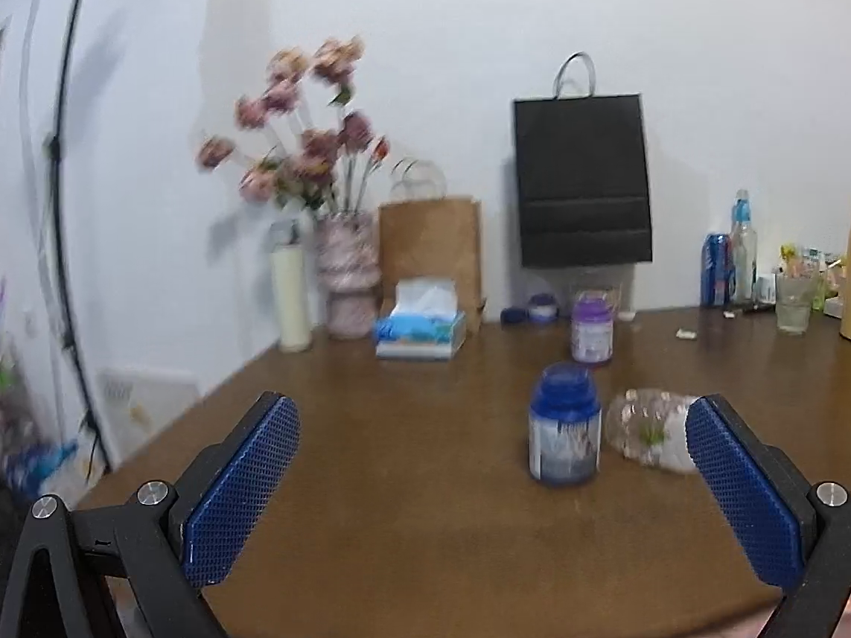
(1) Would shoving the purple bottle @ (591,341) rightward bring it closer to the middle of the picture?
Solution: No
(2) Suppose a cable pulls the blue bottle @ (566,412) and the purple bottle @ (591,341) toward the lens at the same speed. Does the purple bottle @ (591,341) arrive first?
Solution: No
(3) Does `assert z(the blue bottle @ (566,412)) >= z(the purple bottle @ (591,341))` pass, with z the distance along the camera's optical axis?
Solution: No
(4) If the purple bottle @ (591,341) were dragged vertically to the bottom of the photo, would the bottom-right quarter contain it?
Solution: Yes
